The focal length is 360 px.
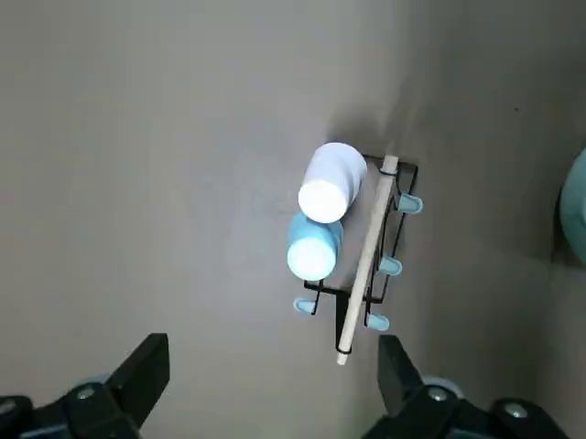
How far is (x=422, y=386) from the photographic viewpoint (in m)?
0.10

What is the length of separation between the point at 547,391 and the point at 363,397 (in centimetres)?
30.7

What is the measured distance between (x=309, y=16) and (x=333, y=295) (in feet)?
1.41

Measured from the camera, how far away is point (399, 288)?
58.1 cm

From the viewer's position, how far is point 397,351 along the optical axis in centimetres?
12.1

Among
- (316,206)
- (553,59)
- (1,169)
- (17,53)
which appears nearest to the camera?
(316,206)

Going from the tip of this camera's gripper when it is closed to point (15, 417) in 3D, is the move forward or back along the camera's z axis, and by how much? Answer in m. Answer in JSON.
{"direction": "back", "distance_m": 0.067}

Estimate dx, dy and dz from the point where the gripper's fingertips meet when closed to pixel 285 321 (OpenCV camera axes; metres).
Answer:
(-0.008, 0.118, 0.461)

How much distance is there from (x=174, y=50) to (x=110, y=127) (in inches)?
6.33

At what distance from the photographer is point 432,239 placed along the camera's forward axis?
0.56 m

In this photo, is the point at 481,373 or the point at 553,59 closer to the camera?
the point at 553,59

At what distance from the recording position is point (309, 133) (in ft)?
1.77

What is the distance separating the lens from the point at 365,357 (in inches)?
24.27

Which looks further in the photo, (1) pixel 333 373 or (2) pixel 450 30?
(1) pixel 333 373

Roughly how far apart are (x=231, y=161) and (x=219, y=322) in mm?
284

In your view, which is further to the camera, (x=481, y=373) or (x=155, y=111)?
(x=481, y=373)

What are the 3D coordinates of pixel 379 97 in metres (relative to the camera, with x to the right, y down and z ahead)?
(0.124, -0.186, 0.517)

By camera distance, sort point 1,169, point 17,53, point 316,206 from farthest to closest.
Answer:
point 1,169
point 17,53
point 316,206

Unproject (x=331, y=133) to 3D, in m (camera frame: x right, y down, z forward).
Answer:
(0.056, -0.138, 0.536)

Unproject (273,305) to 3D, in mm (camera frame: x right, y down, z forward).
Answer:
(-37, 140, 613)

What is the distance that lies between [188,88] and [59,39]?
0.696 feet

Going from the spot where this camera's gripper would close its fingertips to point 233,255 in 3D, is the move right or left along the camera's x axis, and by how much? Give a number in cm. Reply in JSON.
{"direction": "left", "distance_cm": 9.4}

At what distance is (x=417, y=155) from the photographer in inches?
20.88

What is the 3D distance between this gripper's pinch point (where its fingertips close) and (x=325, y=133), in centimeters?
42.9

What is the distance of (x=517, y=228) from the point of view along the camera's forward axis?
0.54m

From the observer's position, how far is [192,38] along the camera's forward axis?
0.52 metres

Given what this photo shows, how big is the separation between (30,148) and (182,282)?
33.7 centimetres
